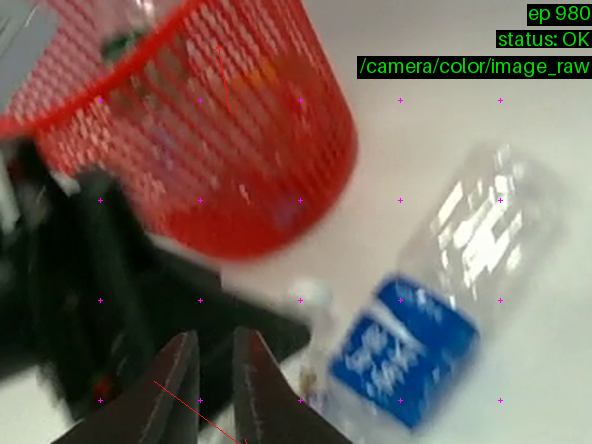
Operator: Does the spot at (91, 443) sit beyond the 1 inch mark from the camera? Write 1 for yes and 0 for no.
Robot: 1
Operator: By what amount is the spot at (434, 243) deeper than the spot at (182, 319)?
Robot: approx. 9 inches
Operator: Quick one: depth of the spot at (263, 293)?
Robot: approx. 21 inches
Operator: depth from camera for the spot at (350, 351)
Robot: approx. 15 inches
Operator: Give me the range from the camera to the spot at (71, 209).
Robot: approx. 9 inches
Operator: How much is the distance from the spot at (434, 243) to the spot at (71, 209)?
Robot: approx. 12 inches
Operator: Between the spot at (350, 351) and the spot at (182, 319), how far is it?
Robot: approx. 6 inches
